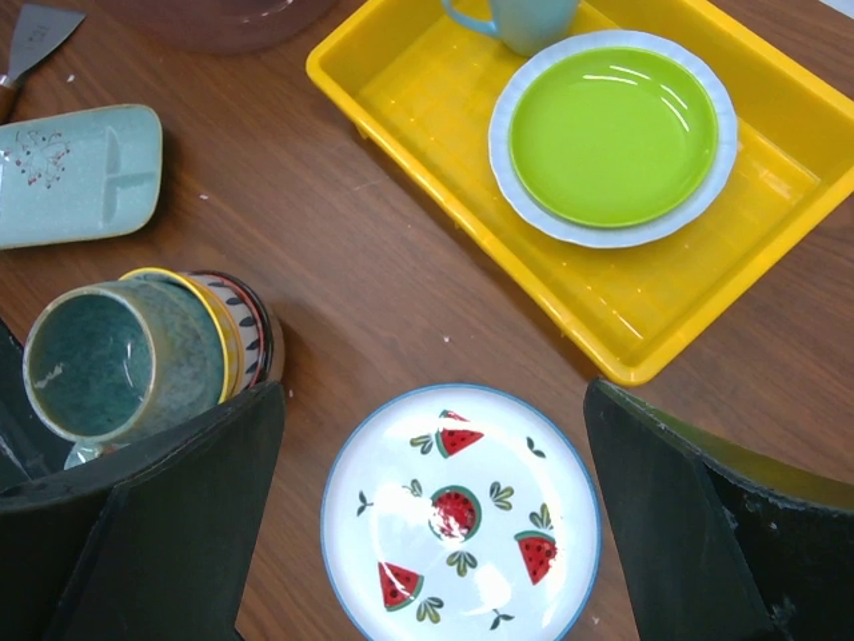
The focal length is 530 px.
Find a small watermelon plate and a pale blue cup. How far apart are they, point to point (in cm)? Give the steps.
Small watermelon plate: at (461, 494), depth ≈ 39.7 cm
Pale blue cup: at (529, 26), depth ≈ 41.8 cm
Gap across the image ≈ 37.3 cm
Depth gap = 41.8 - 39.7 = 2.1 cm
Distance = √(gap across the image² + depth gap²) = √(37.3² + 2.1²) = 37.4 cm
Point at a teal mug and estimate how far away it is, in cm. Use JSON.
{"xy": [123, 357], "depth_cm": 37.4}
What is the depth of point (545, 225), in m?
0.393
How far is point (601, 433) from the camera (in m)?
0.135
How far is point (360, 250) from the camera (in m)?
0.460
